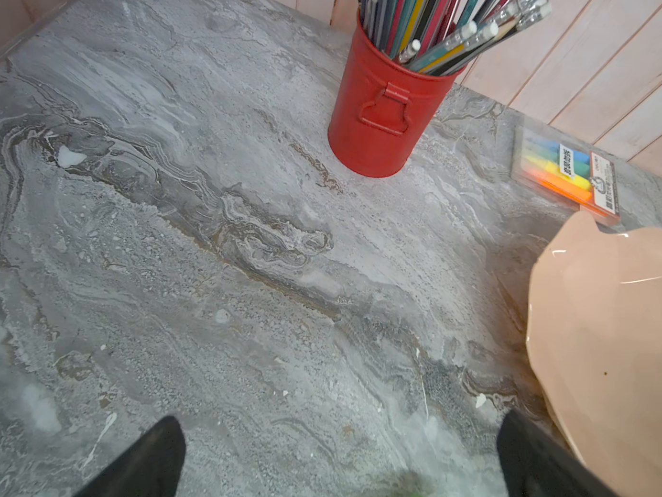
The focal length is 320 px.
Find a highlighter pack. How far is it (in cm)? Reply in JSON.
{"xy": [564, 170], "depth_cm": 38.5}
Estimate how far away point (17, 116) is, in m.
0.270
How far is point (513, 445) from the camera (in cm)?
8.6
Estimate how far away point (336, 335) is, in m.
0.258
